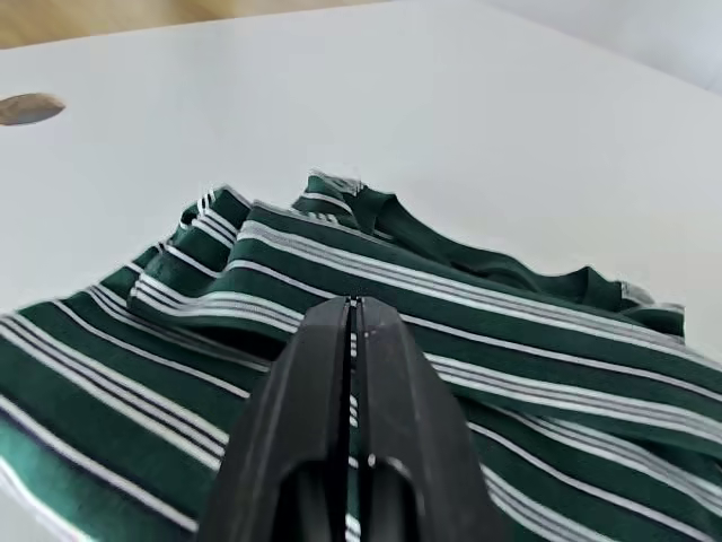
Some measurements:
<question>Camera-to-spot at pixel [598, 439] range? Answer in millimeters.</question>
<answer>It's 138 mm away.</answer>
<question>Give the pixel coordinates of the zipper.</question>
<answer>I don't see the zipper anywhere in the frame.</answer>
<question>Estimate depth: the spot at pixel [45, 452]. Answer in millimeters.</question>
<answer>Roughly 101 mm from the viewpoint.</answer>
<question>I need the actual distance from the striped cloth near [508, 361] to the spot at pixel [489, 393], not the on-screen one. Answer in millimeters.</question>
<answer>Estimated: 17 mm.</answer>
